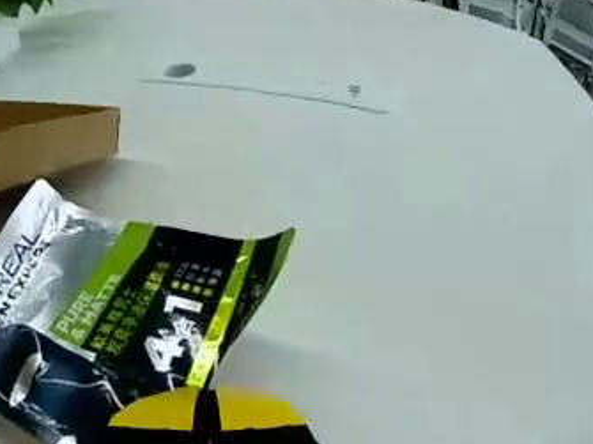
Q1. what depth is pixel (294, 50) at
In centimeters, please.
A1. Estimated at 47.5 centimeters.

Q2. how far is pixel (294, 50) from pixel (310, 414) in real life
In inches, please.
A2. They're about 17.6 inches apart.

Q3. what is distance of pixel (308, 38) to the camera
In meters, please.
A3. About 0.511 meters from the camera.

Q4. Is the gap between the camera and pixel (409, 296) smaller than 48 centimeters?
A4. Yes

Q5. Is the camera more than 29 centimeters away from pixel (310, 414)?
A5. No

